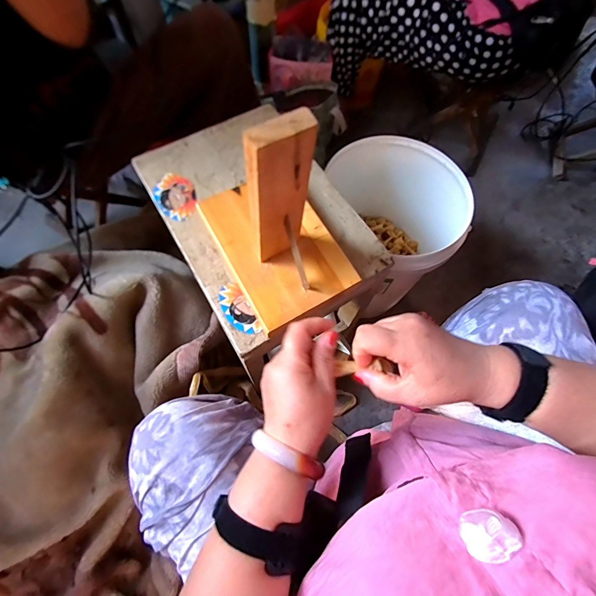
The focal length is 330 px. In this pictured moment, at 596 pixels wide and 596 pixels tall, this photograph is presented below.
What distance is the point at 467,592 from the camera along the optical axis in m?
0.18

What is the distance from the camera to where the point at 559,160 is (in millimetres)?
1105

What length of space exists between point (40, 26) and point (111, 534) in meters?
0.76

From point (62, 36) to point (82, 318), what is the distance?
41.2 cm

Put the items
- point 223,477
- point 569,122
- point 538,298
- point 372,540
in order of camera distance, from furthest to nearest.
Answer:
point 569,122, point 538,298, point 223,477, point 372,540

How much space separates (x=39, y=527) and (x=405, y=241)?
0.89m

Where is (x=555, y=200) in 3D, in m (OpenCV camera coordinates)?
(0.833, -0.315, 1.060)

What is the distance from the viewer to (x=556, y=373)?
0.902 ft

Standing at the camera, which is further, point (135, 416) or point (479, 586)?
point (135, 416)

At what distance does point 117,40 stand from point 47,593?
1716mm

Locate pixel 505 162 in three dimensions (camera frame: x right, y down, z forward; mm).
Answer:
(713, -466, 1124)

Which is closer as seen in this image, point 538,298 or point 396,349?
point 396,349

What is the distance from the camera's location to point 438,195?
0.73m

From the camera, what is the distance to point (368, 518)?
252 millimetres

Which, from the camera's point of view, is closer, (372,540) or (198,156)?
(372,540)

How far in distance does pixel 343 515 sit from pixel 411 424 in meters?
0.14

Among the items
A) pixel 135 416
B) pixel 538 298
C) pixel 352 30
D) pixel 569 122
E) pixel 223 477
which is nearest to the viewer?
pixel 223 477

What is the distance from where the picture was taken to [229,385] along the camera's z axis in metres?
0.75

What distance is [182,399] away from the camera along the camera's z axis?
399 mm

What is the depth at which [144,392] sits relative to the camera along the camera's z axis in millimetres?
573

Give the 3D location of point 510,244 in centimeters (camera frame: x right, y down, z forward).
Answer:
(64.5, -16.3, 99.4)

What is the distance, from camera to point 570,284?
3.060 feet

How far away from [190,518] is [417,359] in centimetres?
27.1
